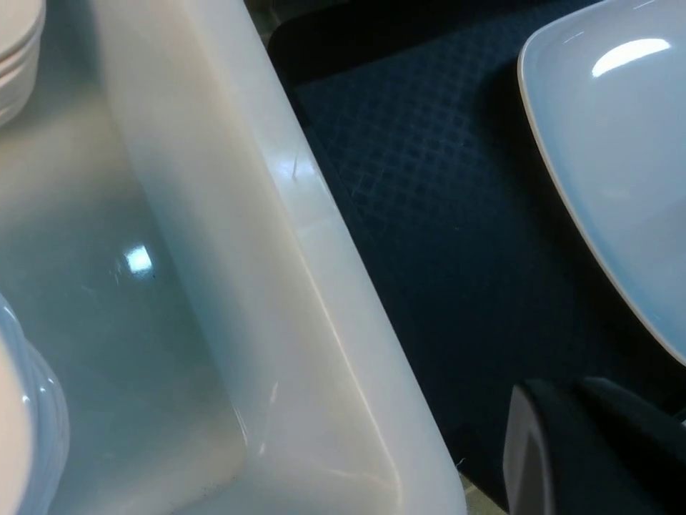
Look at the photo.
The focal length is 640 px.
| depth reading for the point at (x=597, y=108) | 444 millimeters |
| less depth (the point at (x=552, y=92) vs the point at (x=169, y=249)) | the point at (x=169, y=249) |
| the point at (x=476, y=182) or the point at (x=136, y=341) in front | the point at (x=136, y=341) |
| depth to the point at (x=162, y=208) | 315 millimeters |
| depth at the point at (x=645, y=327) | 402 millimeters |
| distance between the point at (x=476, y=182) and the point at (x=169, y=249) | 188 millimeters |
